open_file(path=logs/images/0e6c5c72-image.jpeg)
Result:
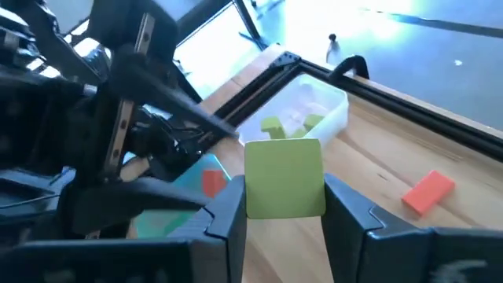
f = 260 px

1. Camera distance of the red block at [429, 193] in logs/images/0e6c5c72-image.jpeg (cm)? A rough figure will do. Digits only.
33
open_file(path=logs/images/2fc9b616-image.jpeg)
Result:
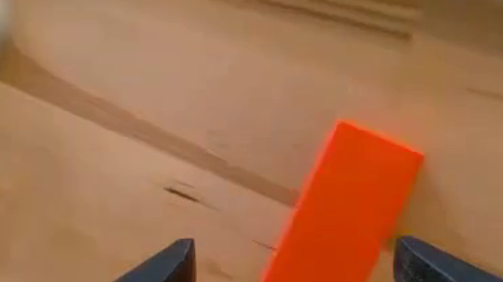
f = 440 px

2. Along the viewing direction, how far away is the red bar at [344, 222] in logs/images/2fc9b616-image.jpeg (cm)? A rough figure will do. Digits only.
14
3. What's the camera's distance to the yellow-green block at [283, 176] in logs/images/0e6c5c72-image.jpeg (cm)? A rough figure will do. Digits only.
10
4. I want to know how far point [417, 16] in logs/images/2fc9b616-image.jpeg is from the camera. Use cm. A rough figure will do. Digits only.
16
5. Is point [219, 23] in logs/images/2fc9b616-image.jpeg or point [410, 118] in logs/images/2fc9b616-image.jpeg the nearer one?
point [410, 118] in logs/images/2fc9b616-image.jpeg
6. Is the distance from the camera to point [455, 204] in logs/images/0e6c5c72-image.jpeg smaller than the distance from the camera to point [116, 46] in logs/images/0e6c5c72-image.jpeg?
no
